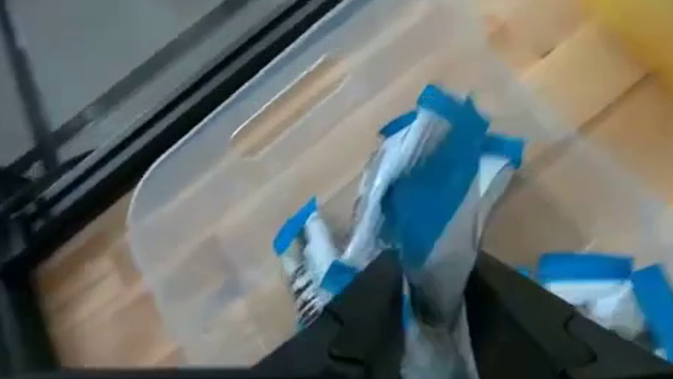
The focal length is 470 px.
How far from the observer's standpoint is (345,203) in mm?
228

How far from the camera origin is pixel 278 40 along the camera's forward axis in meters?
0.263

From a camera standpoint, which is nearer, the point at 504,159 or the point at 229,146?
the point at 504,159

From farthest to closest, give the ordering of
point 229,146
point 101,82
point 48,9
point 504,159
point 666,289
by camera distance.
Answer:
point 48,9 > point 101,82 > point 229,146 > point 504,159 > point 666,289

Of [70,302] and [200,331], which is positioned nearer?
[200,331]

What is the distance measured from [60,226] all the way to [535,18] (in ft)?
0.917

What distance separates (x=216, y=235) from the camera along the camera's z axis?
25.1 centimetres

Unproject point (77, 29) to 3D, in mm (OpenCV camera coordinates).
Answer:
(-929, -579, 1817)

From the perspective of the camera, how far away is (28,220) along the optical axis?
278mm

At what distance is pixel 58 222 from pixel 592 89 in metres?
0.287

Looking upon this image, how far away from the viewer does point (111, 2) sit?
5.915 ft

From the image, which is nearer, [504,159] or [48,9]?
[504,159]

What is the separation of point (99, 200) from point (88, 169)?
18mm

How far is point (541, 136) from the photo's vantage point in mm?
205

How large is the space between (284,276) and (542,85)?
0.152m

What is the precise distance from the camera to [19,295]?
0.270m

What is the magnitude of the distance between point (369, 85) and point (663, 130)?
0.461 feet

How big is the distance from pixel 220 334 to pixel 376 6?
191 mm

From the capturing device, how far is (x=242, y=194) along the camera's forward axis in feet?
0.829

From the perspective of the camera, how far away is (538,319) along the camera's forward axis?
2.67 inches

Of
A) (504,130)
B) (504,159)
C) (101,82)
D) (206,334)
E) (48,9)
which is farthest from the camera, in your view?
(48,9)

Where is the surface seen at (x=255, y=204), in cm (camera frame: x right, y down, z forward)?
(-4.0, 0.8, 24.8)

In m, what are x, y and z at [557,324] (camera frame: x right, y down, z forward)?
(0.033, 0.020, 0.066)
